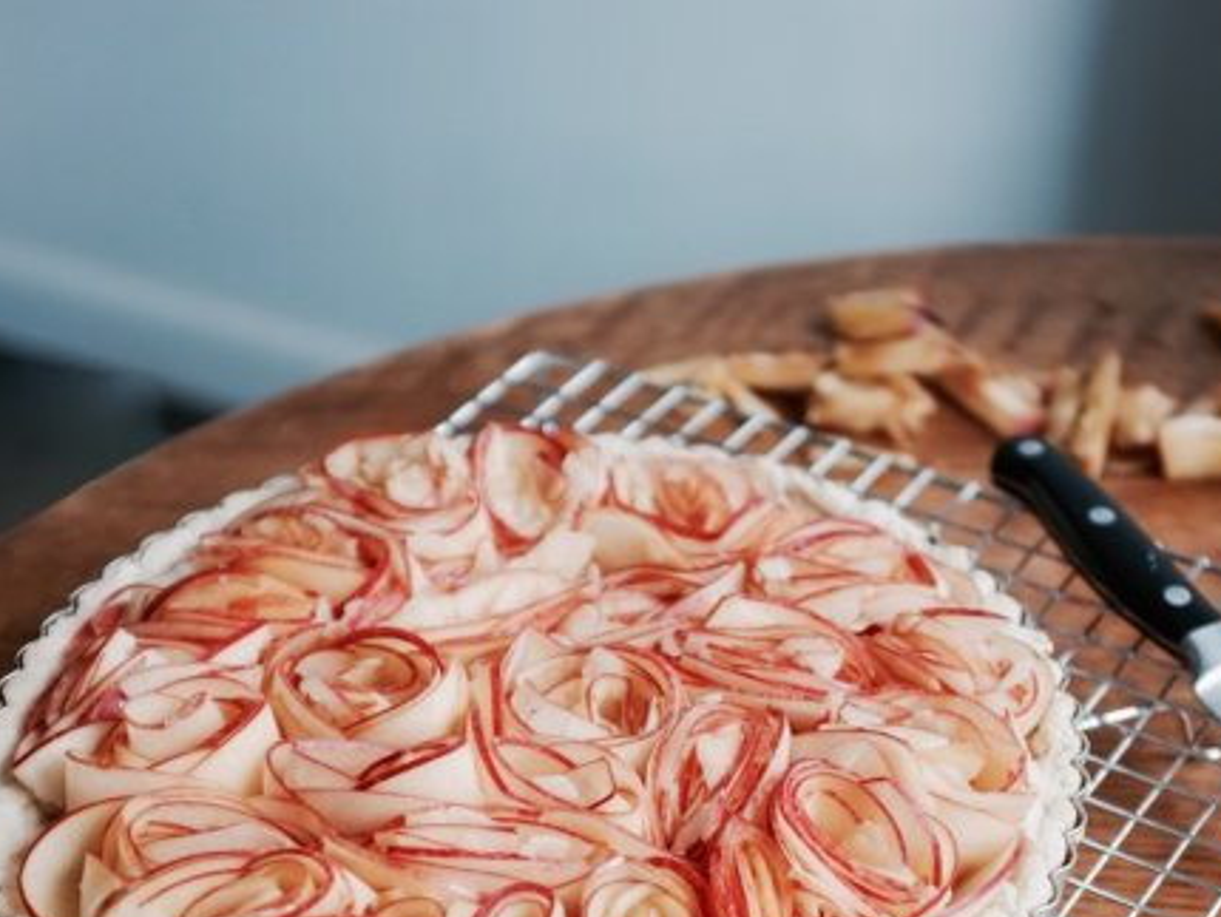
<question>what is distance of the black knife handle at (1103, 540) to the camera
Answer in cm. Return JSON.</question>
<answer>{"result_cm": 89.3}</answer>
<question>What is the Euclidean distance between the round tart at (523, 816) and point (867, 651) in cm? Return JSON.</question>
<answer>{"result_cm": 10.8}</answer>
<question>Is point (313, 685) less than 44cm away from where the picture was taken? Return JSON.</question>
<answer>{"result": false}</answer>
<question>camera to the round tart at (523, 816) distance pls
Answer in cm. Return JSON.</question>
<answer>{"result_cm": 76.6}</answer>
